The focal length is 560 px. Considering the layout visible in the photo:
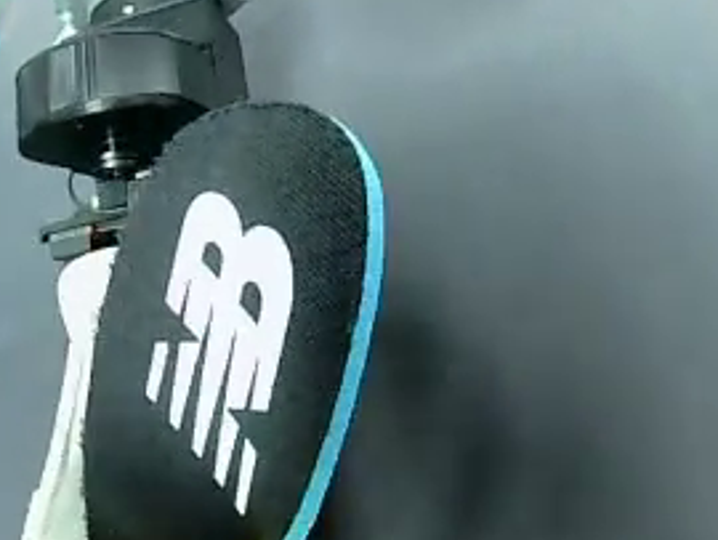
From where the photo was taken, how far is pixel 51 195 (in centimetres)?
33.3

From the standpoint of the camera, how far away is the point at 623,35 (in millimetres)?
341

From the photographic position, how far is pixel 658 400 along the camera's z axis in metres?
0.234

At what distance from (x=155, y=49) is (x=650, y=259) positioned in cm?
24.6

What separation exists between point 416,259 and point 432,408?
0.075 m

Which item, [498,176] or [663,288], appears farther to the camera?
[498,176]

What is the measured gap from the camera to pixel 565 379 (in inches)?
9.59

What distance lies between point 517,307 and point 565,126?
121 mm

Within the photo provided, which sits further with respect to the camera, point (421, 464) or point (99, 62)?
point (421, 464)

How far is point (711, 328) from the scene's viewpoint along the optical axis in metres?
0.245

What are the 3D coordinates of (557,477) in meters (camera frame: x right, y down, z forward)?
(0.090, 0.087, 0.224)

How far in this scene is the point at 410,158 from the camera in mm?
308

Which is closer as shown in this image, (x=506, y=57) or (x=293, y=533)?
(x=293, y=533)

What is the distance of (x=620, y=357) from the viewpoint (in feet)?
0.804

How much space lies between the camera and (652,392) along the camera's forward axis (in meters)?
0.236

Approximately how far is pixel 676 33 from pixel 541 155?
0.595 feet

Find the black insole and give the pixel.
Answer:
(240,349)

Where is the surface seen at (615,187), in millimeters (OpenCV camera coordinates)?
(142, -48, 287)
